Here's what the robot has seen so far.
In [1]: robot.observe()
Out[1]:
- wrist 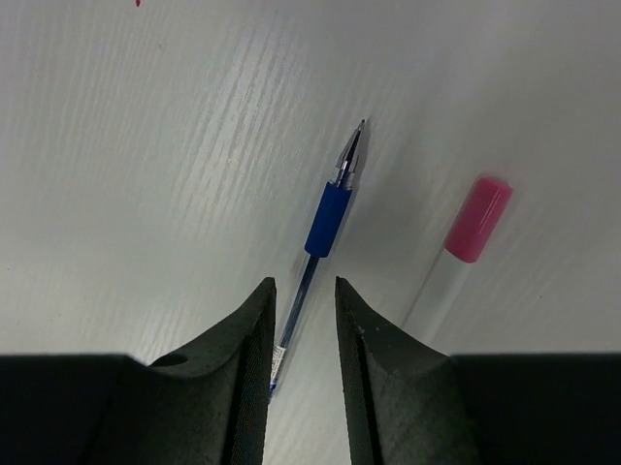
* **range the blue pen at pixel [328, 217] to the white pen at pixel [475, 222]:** 0.054 m
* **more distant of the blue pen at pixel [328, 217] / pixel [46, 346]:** pixel [46, 346]
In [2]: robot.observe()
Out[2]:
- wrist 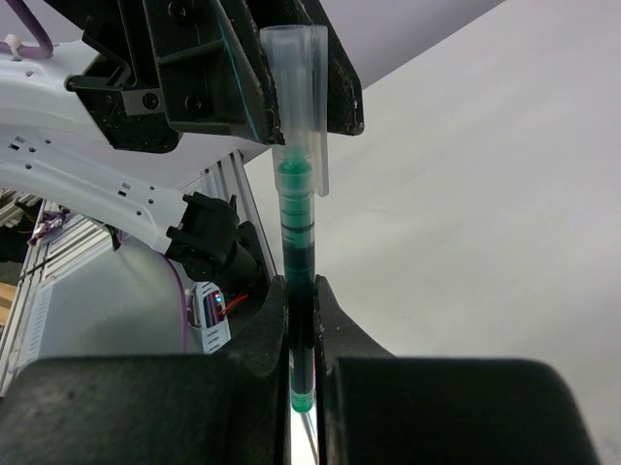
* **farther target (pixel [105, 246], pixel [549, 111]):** pixel [105, 246]
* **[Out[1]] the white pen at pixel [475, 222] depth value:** 0.139 m
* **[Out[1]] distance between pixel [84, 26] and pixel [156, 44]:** 0.030 m
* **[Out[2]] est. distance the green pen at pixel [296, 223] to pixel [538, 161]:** 0.441 m
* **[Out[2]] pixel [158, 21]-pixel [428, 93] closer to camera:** pixel [158, 21]
